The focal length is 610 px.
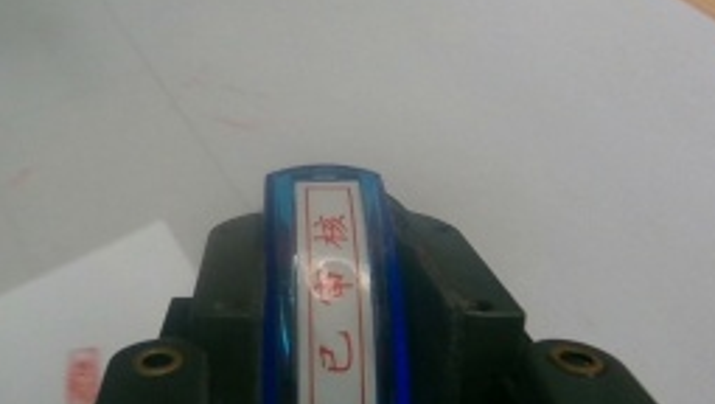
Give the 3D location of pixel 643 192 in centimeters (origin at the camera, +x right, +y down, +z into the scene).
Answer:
(12.8, -0.4, 29.7)

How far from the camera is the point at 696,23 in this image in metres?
0.387

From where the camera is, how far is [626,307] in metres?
0.256

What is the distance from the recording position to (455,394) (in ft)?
0.253

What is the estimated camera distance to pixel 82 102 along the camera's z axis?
291 mm

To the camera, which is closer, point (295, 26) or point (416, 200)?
point (416, 200)

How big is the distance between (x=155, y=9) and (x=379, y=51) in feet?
0.426

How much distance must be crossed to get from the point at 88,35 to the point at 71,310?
17.2 cm

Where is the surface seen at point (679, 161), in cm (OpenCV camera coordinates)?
(15.1, -1.9, 31.2)

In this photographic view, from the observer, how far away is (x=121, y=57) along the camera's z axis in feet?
1.030

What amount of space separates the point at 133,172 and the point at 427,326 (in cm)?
21.8

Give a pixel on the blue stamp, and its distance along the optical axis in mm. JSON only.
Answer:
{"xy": [335, 326], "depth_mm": 86}

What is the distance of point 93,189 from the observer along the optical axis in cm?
25.9

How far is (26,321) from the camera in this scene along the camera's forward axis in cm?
21.6

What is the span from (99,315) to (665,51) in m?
0.329

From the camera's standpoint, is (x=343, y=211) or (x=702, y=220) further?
(x=702, y=220)

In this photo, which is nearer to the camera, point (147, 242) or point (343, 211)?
point (343, 211)

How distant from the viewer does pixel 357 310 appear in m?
0.087
